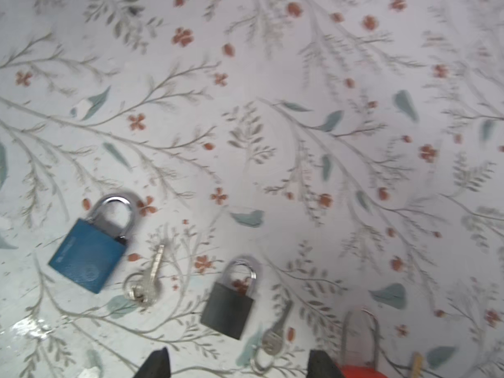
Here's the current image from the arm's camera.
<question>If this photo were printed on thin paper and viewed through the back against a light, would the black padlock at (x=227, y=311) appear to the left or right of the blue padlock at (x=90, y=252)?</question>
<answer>left</answer>
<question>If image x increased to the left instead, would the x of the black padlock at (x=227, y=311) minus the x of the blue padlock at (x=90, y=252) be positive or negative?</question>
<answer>negative</answer>
